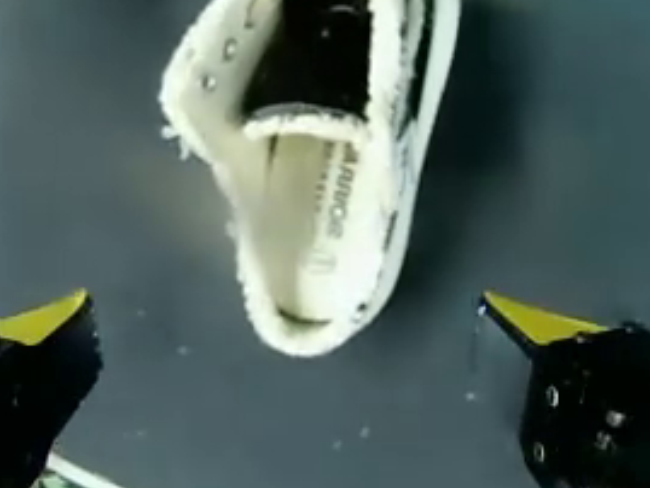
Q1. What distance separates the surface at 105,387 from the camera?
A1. Roughly 33 cm.

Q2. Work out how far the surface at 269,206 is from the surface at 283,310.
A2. Roughly 5 cm.

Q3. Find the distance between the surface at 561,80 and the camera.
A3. Roughly 24 cm.

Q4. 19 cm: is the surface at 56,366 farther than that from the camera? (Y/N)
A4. N.

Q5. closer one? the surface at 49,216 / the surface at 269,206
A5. The surface at 269,206.

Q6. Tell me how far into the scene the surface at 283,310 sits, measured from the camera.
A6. Roughly 25 cm.

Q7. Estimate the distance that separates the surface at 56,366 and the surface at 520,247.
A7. Roughly 23 cm.

